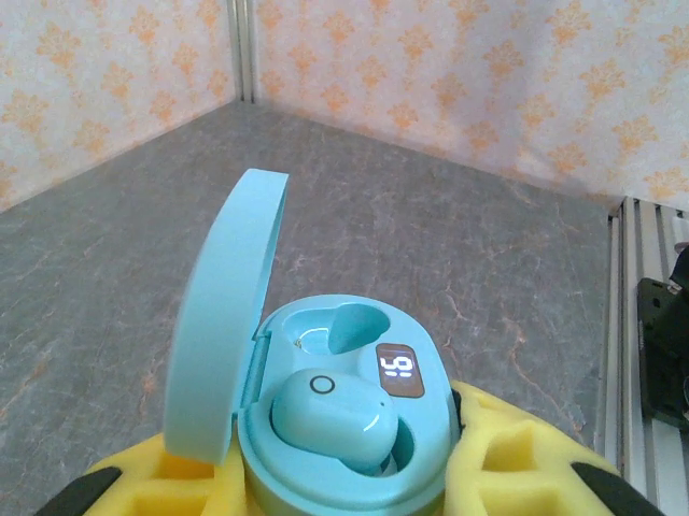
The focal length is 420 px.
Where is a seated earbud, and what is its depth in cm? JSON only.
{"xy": [328, 413], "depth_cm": 6.5}
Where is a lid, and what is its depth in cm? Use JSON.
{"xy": [219, 317], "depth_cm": 5.4}
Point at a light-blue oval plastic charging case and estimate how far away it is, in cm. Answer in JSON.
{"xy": [230, 362], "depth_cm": 5.4}
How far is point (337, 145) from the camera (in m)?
0.733
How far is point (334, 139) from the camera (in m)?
0.751
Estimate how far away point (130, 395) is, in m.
0.359
